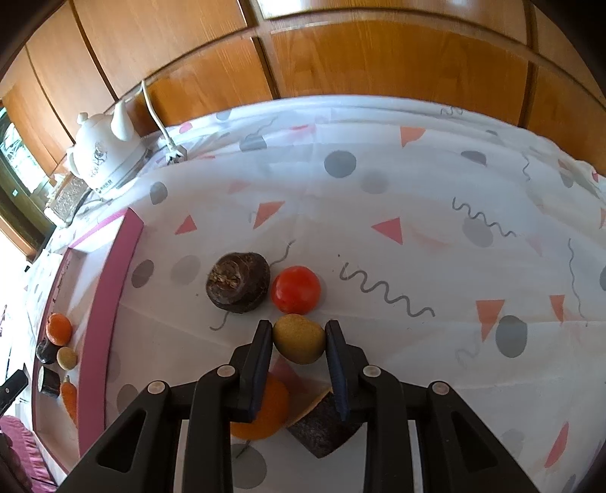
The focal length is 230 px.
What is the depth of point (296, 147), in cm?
21.3
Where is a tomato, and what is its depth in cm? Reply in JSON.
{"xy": [295, 288], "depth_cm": 13.1}
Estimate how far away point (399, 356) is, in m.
0.117
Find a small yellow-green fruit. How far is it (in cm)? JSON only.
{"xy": [299, 339], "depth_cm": 10.5}
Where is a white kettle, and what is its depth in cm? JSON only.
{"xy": [114, 146], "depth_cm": 28.6}
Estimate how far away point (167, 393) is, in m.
0.060
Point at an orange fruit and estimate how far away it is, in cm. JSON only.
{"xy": [272, 415], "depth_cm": 8.9}
